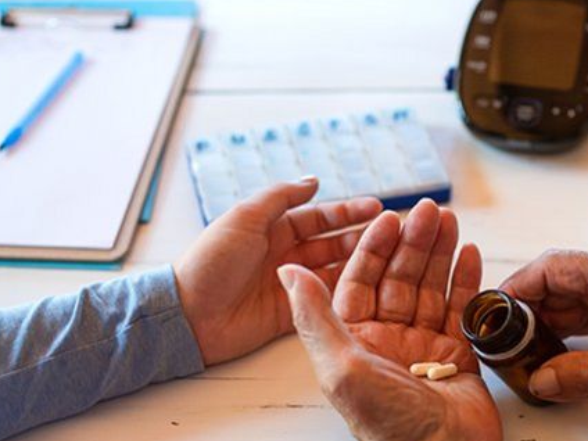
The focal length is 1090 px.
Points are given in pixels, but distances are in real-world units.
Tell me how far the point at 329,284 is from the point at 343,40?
0.37 metres

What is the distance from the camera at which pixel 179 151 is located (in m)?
1.02

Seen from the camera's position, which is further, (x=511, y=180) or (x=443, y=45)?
(x=443, y=45)

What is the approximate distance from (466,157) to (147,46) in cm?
36

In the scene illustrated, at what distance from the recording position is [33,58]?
3.74 feet

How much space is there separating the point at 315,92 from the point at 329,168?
14cm

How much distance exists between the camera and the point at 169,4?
3.97ft

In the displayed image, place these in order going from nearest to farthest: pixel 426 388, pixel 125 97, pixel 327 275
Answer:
pixel 426 388 < pixel 327 275 < pixel 125 97

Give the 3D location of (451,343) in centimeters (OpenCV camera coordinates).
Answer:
(12, 9, 81)

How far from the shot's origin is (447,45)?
1.14 metres

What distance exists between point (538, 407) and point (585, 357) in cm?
5

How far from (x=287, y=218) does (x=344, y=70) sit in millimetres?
273

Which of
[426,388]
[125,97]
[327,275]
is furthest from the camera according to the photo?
[125,97]

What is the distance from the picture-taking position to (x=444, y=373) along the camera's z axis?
0.78 metres

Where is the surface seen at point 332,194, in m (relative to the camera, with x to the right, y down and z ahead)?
(0.03, -0.02, 0.95)

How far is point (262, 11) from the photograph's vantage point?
3.99ft

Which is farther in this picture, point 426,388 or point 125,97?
point 125,97

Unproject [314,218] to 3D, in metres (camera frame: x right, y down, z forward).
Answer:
(0.02, 0.00, 0.89)

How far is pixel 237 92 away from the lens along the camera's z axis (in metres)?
1.09

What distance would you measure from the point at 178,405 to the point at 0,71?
49 cm

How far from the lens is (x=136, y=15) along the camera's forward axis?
121 centimetres

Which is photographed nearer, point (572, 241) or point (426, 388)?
point (426, 388)

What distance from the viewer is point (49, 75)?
1111mm
